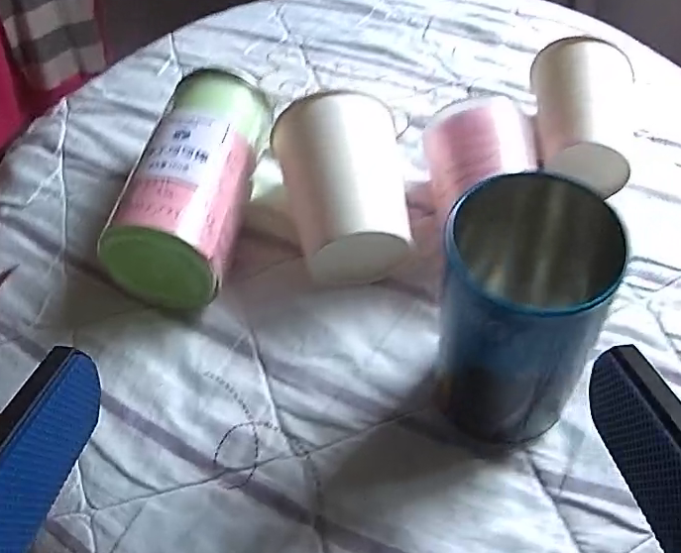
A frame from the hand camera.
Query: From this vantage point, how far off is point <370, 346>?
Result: 29.7 cm
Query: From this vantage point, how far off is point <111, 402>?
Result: 27.9 cm
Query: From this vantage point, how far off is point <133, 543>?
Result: 23.7 cm
